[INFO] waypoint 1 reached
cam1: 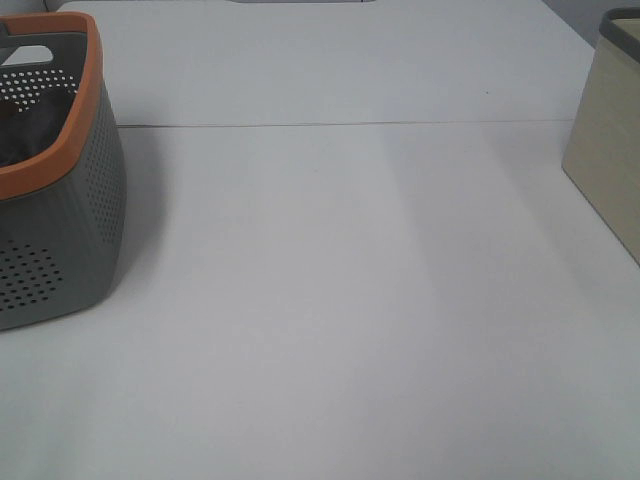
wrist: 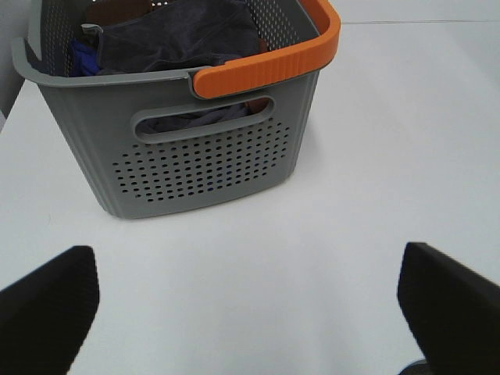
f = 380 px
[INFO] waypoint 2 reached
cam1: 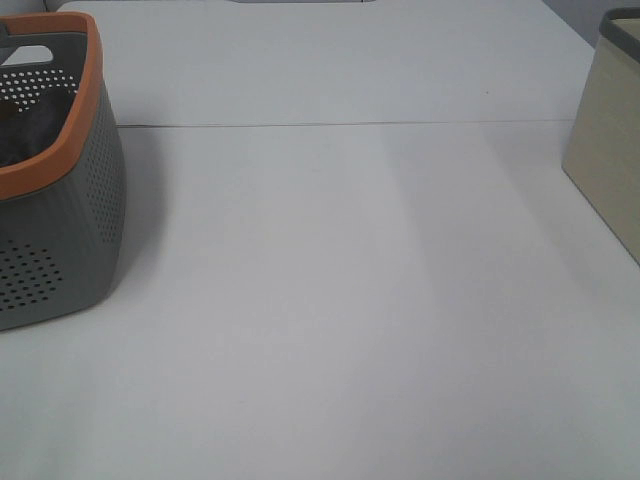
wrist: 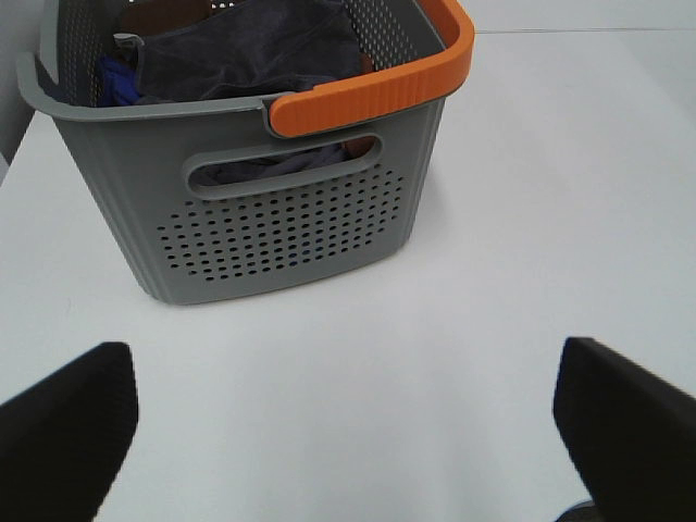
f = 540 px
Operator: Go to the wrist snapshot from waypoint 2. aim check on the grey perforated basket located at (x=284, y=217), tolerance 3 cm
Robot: nope
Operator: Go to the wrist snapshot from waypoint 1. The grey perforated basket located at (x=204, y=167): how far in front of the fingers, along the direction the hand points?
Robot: roughly 24.6 cm
